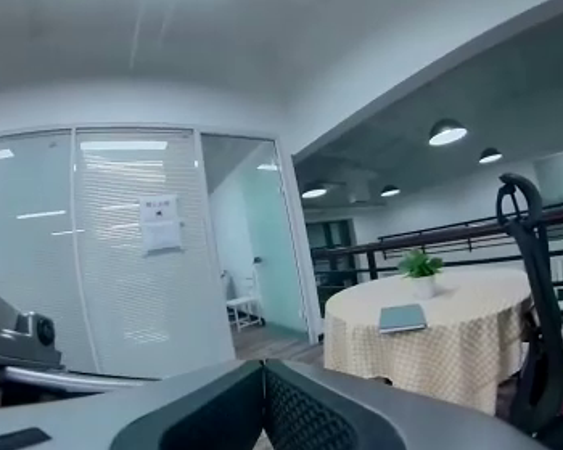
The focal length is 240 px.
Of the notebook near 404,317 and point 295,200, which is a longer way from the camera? Point 295,200.
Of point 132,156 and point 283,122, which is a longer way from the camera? Point 283,122.
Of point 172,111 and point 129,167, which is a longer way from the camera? Point 172,111.
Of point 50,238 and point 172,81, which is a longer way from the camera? Point 172,81.
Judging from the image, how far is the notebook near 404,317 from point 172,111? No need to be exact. About 8 ft, straight-line.
